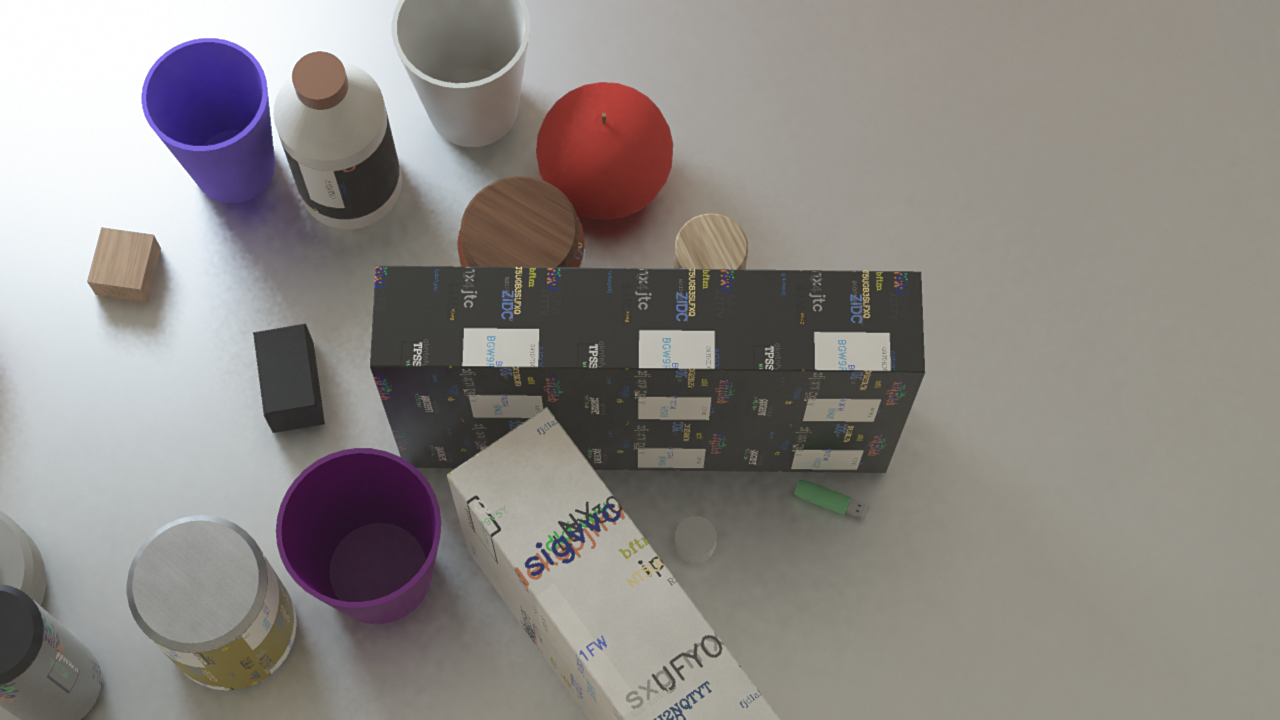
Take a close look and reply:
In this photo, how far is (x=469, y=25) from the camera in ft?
4.218

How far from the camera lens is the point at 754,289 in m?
1.089

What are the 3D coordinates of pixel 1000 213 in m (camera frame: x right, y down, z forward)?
(0.222, -0.090, 1.297)

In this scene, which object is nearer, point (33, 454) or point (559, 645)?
point (559, 645)

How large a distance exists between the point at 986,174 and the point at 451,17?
34.3 centimetres

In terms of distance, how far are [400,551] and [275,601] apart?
0.105 metres

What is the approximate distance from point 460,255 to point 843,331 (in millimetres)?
242

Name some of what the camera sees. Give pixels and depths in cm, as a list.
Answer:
- can (212, 602): 109.9 cm

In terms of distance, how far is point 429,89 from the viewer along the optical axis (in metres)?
1.226

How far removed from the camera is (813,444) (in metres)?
1.189

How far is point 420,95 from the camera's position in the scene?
1.257m

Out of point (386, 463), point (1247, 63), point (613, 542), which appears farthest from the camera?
point (1247, 63)

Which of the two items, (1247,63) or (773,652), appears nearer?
(773,652)

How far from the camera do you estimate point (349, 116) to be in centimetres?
118.9

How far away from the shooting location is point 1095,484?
48.75 inches

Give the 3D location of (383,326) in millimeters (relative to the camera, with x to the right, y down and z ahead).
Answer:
(-132, -17, 1081)

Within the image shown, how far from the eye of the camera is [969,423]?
4.104 feet

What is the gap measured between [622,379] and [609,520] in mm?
74
